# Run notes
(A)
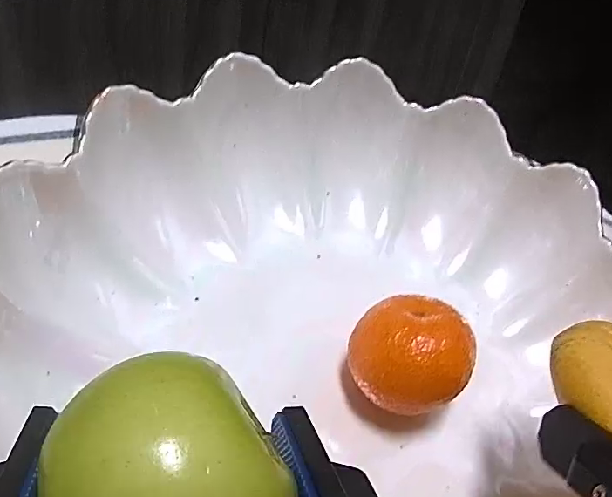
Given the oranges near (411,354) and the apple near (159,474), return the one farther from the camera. oranges
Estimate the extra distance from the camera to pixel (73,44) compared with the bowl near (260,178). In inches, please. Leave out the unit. 16.8
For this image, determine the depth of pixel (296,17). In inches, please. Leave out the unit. 29.1
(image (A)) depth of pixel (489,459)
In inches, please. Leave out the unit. 7.9
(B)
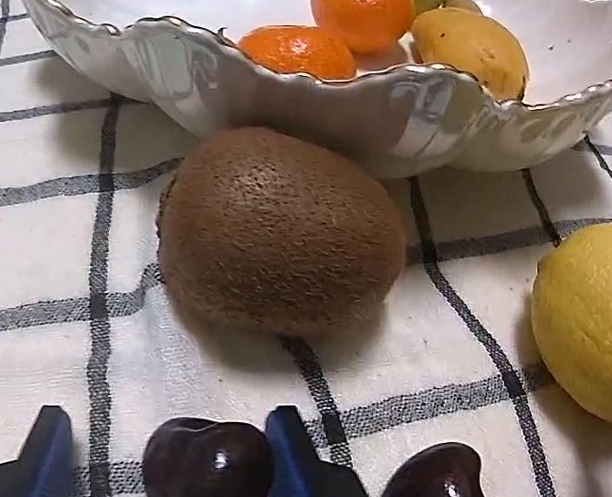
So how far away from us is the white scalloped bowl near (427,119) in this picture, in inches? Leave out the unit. 5.2
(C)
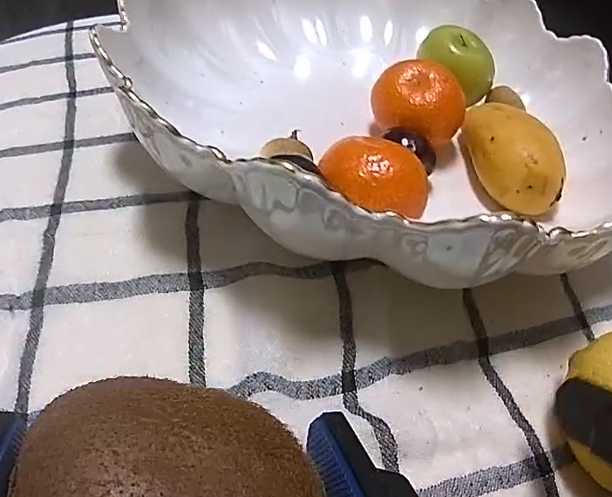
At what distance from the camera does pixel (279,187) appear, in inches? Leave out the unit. 5.9
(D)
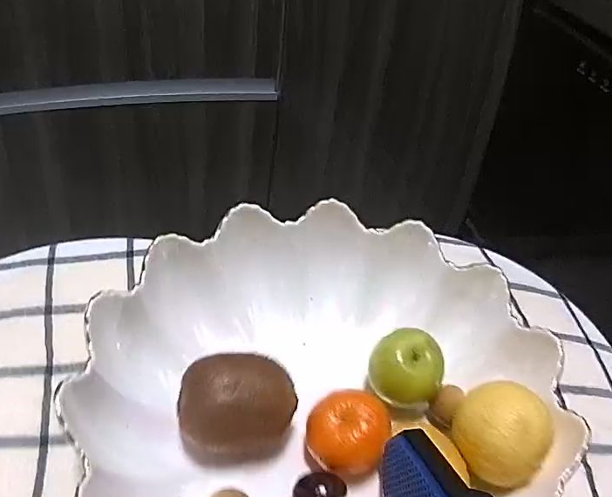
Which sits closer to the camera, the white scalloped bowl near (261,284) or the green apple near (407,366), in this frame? green apple
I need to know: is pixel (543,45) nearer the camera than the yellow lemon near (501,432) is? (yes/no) No.
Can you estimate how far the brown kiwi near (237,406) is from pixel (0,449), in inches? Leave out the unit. 5.9
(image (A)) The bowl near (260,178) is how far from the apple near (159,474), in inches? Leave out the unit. 7.3
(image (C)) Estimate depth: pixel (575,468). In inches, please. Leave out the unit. 6.7
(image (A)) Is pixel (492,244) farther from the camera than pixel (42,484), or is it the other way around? pixel (492,244)
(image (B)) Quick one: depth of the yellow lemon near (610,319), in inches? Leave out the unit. 4.8
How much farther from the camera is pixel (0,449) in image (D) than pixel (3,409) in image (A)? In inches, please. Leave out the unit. 5.0
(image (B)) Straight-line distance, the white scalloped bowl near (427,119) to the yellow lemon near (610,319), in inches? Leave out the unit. 2.7
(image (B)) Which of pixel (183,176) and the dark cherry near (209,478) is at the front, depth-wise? dark cherry near (209,478)
